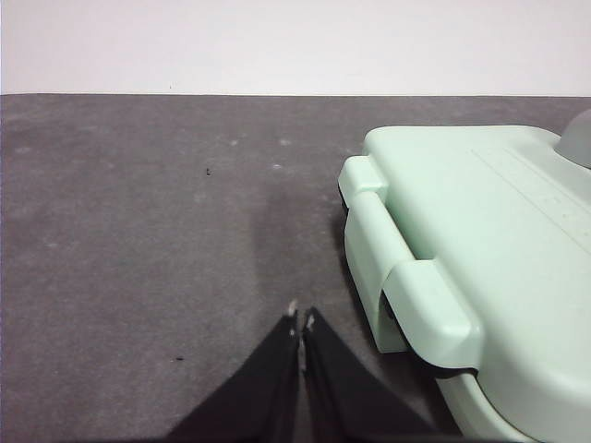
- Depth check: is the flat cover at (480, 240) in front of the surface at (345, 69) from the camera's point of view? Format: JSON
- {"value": true}
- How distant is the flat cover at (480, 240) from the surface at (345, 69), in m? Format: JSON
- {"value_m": 0.544}
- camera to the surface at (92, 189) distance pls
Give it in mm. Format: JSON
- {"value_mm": 405}
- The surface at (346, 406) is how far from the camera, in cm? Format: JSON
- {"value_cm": 7.3}
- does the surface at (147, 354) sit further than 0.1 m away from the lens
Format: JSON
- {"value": true}
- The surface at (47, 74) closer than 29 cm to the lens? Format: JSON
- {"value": false}
